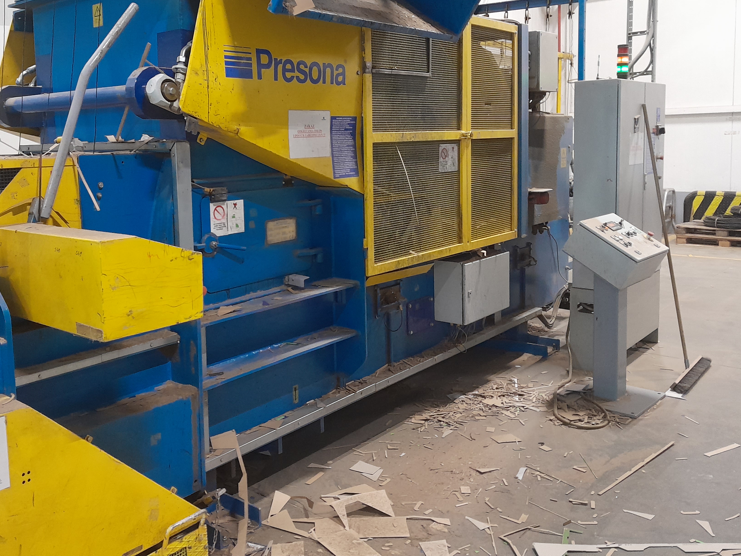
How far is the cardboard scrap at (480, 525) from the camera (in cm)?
307.6
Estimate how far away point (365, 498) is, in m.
3.11
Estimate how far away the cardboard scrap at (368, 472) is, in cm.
358.0
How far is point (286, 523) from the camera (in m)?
3.07
